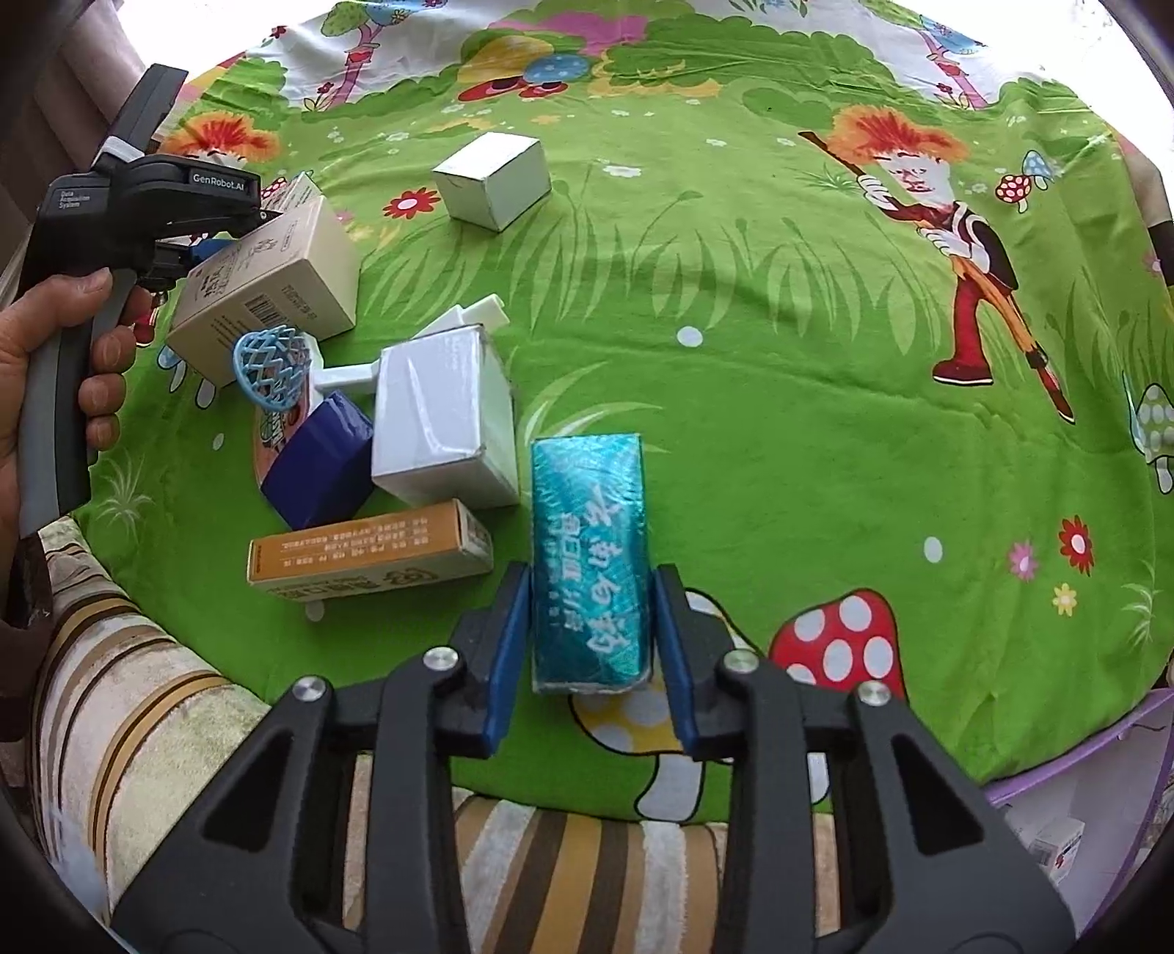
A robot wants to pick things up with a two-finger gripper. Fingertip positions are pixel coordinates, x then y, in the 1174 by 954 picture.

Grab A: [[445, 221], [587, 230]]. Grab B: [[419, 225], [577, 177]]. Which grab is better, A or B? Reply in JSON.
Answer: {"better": "B", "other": "slips"}

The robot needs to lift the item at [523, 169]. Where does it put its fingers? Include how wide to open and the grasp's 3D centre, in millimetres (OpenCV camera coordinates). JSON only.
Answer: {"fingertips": [[435, 193], [561, 192]], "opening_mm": 76, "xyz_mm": [-53, -140, 206]}

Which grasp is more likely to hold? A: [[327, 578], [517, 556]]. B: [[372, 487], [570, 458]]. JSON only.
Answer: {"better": "B", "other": "finger_hits_object"}

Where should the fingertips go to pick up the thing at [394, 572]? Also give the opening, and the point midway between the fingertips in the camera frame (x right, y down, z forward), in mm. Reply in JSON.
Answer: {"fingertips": [[366, 481], [541, 572]], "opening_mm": 71, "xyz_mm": [-48, 22, 136]}

